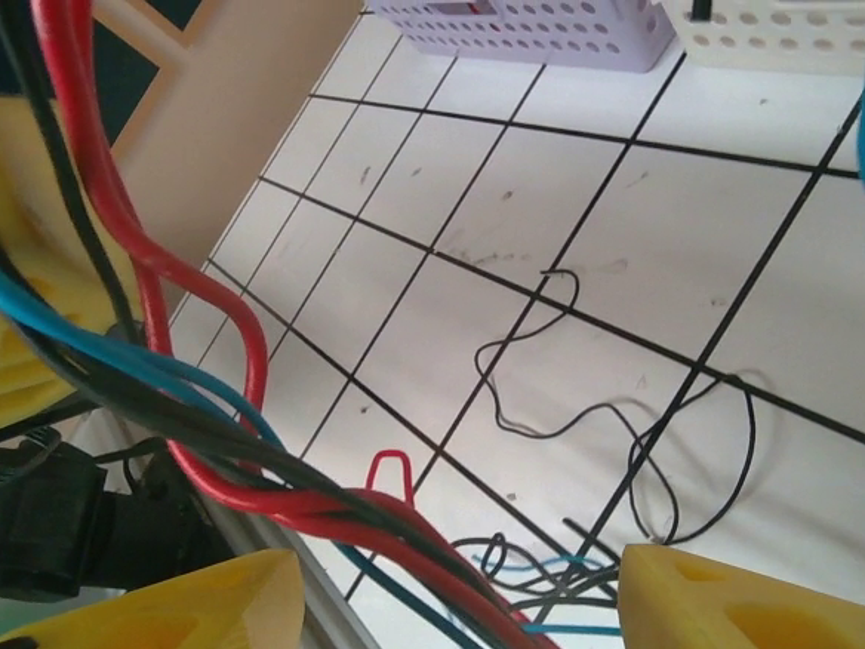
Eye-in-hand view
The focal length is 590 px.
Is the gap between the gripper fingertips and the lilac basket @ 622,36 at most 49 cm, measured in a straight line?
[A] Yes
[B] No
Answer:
[A] Yes
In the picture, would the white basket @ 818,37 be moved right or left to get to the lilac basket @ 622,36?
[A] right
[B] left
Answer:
[B] left
